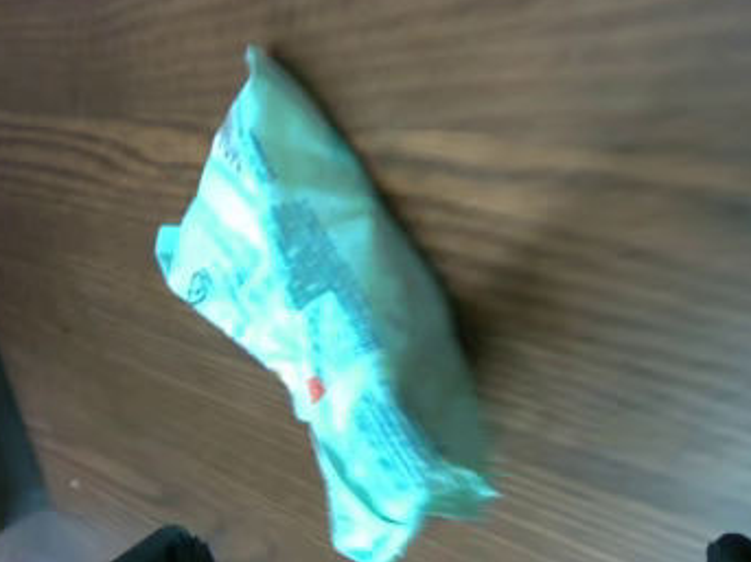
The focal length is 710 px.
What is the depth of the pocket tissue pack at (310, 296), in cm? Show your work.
Actual size ~ 10.6 cm
Opposite edges: (213, 143), (451, 517)
Size in pixels = sqrt((451 - 213)**2 + (517 - 143)**2) = 443 px
Distance from the camera = focal length * actual size / size in pixels = 710 * 10.6 / 443 = 17.0 cm
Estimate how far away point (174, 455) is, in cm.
29.6
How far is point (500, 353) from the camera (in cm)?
17.6
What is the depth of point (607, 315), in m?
0.15
